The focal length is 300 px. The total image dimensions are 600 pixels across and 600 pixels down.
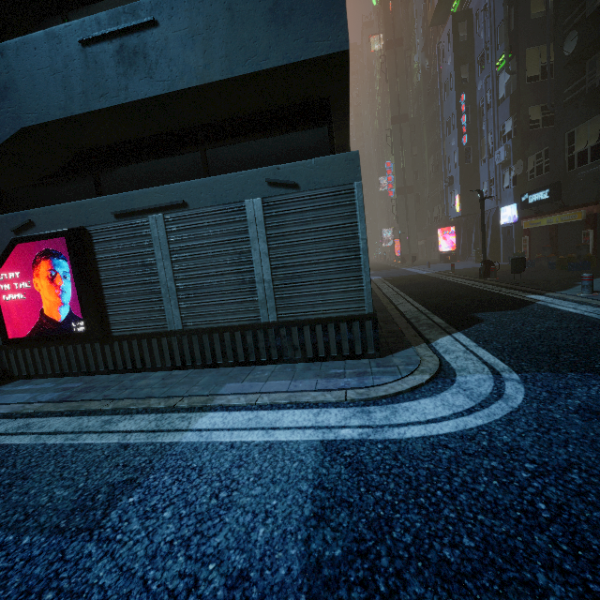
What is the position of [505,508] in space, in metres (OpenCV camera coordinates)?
(1.45, 1.47, 2.12)

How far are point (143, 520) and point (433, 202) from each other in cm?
4145

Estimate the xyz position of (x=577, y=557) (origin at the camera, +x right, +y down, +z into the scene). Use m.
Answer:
(1.62, 1.50, 1.75)

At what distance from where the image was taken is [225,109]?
5.99m

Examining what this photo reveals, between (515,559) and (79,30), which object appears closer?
(515,559)

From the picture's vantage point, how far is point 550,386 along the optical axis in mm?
3701

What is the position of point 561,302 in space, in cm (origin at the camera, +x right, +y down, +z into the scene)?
(690, 6, 793)

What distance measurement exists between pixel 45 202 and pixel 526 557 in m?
10.3

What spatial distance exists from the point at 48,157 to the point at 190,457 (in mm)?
7599

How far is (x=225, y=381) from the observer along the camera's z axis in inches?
199

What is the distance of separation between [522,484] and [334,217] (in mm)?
4064

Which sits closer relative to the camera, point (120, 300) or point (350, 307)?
point (350, 307)

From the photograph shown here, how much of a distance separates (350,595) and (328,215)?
4.56 m

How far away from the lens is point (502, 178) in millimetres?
20641

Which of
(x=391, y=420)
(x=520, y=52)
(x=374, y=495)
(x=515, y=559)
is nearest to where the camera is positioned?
(x=515, y=559)

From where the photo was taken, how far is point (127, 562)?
2059mm

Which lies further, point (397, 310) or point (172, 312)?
point (397, 310)

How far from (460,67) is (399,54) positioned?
1977 cm

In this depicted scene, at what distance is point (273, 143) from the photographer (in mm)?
6371

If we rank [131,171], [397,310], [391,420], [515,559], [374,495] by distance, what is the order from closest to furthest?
[515,559], [374,495], [391,420], [131,171], [397,310]

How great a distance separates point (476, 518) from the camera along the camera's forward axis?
2.07m

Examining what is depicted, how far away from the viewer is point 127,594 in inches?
72.6

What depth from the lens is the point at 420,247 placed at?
46062mm
